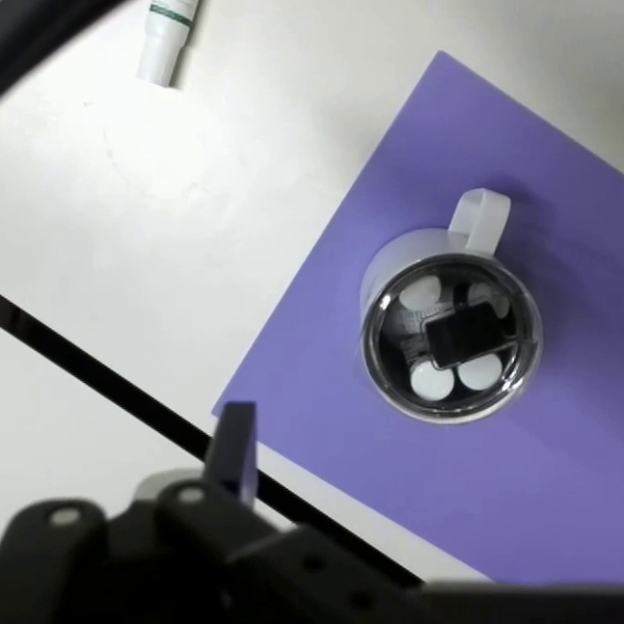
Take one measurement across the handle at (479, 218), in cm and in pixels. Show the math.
True size ≈ 2.9 cm
Opposite edges: (468, 251), (490, 190)
Size in pixels = √((490 − 468)² + (251 − 190)²) = 65 px
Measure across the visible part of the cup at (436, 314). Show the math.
True size ≈ 8.1 cm
Opposite edges: (361, 333), (528, 291)
Size in pixels = √((528 − 361)² + (333 − 291)²) = 172 px
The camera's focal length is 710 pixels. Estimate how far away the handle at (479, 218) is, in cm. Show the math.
Depth = focal length × true size ÷ size in pixels = 710 × 2.9 ÷ 65 = 31.7 cm
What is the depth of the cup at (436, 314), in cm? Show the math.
Depth = focal length × true size ÷ size in pixels = 710 × 8.1 ÷ 172 = 33.4 cm
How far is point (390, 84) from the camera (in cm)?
39.5
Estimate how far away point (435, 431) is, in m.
0.456
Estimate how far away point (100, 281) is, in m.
0.438
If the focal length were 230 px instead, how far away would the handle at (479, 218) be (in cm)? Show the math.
Depth = focal length × true size ÷ size in pixels = 230 × 2.9 ÷ 65 = 10.3 cm
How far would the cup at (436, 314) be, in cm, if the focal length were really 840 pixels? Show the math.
Depth = focal length × true size ÷ size in pixels = 840 × 8.1 ÷ 172 = 39.6 cm
